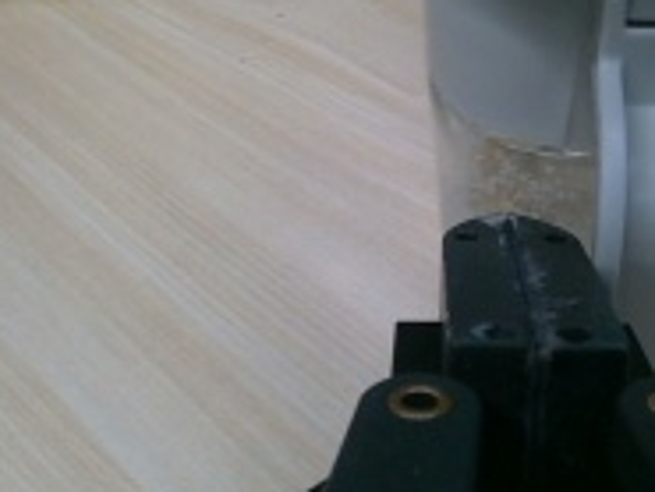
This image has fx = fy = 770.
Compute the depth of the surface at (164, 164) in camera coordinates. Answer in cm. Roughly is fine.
22 cm
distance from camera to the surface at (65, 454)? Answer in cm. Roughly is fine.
17 cm
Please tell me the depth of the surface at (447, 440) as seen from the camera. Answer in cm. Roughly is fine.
7 cm
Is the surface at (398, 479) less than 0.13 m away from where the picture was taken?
yes
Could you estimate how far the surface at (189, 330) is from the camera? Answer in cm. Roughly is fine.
19 cm
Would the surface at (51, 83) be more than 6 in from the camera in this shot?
yes
